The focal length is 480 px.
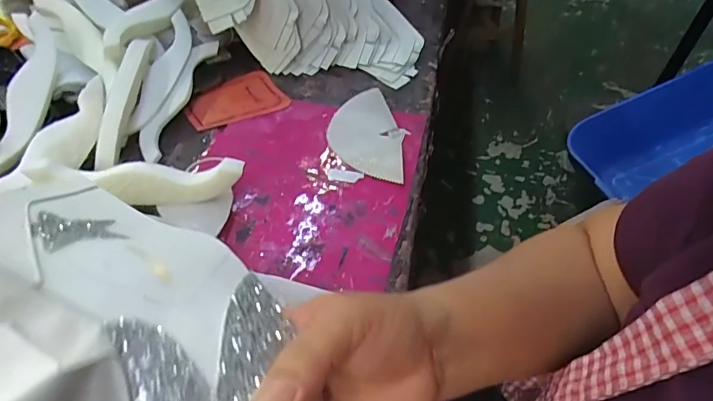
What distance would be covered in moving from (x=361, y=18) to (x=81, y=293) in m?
0.520

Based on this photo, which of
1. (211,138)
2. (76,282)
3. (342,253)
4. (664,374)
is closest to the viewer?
(76,282)

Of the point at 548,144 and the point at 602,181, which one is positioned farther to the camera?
the point at 548,144

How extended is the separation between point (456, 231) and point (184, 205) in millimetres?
988

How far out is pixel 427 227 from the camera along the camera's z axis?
129.1 cm

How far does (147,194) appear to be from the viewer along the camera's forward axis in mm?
420

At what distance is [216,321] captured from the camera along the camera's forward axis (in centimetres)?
20.3

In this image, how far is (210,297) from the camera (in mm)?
213

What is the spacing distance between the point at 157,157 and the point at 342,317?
0.349 meters

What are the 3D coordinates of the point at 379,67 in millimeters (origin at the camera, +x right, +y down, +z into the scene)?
(28, -168, 608)

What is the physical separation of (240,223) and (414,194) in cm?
16.8

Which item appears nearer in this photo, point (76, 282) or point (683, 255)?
point (76, 282)

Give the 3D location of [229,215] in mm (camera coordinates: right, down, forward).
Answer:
(-114, 14, 430)

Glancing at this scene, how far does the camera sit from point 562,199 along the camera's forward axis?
55.34 inches

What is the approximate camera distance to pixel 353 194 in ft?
1.524

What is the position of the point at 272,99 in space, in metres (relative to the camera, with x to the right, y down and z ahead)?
(-0.098, -0.117, 0.560)

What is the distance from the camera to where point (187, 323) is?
0.196m

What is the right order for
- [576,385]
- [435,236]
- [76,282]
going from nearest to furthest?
[76,282]
[576,385]
[435,236]

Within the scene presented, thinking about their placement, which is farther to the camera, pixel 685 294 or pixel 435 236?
pixel 435 236

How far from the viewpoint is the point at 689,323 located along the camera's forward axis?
0.694ft

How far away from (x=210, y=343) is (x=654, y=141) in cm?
143.9

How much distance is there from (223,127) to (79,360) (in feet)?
1.285

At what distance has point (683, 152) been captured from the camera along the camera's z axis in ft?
4.404
